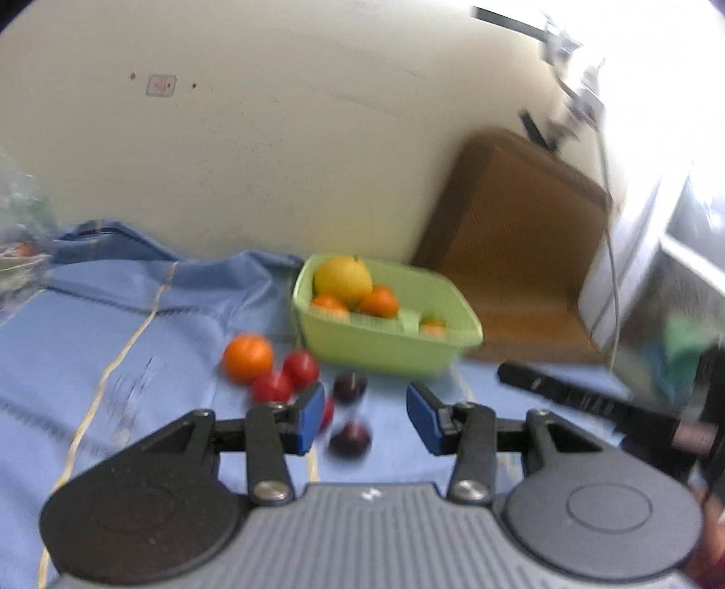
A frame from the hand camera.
Prompt: Does the part of the blue cloth located at column 109, row 272 fall inside the right half of the frame?
Response: No

Prompt: If the arm drove the camera straight at either of the orange fruit located at column 248, row 356 or the yellow fruit located at column 343, row 277 at the same speed, which would leave less time to stop before impact?
Response: The orange fruit

Prompt: Suppose the orange fruit located at column 248, row 356 and the yellow fruit located at column 343, row 277 traded spots. Would the orange fruit located at column 248, row 356 then be farther from the camera than the yellow fruit located at column 343, row 277?
Response: Yes

Prompt: Which way should the orange fruit located at column 248, row 356 slide to reach the farther side edge of the photo, left or right?
Response: Right

